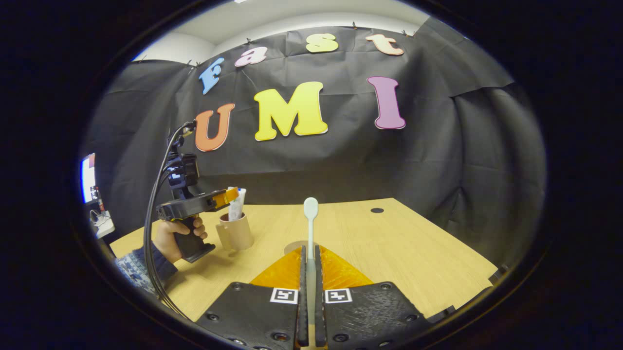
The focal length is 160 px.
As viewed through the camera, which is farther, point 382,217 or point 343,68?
point 343,68

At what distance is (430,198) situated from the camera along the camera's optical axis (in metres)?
0.620

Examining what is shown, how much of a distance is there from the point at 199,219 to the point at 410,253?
45.6 cm

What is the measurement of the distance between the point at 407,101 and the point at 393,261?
732 mm

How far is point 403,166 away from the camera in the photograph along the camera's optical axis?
0.625m

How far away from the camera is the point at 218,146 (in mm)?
737

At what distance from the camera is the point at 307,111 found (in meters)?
0.655

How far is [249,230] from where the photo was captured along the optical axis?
378mm

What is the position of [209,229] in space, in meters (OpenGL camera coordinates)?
(-0.377, -0.209, -0.447)

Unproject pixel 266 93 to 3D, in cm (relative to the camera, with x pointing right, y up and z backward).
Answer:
(-24.4, 51.1, -68.0)

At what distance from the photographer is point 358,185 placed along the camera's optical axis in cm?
69.1

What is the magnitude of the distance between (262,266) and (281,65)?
3.406 ft

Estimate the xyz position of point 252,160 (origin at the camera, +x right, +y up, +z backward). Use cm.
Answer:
(-29.5, 10.2, -71.6)

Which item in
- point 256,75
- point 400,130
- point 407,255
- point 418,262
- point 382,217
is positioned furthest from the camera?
point 256,75

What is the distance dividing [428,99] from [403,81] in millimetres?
160

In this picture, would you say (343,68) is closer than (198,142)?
Yes

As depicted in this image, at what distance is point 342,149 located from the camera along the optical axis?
64.9 cm

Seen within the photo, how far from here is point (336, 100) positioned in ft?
2.039

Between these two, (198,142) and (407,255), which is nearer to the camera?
(407,255)

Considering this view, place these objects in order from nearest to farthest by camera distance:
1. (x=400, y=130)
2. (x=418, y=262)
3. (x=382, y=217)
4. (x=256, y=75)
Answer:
(x=418, y=262) < (x=382, y=217) < (x=400, y=130) < (x=256, y=75)

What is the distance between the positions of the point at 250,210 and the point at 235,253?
359 mm

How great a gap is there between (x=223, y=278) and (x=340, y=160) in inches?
24.89

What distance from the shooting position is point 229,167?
0.734 meters
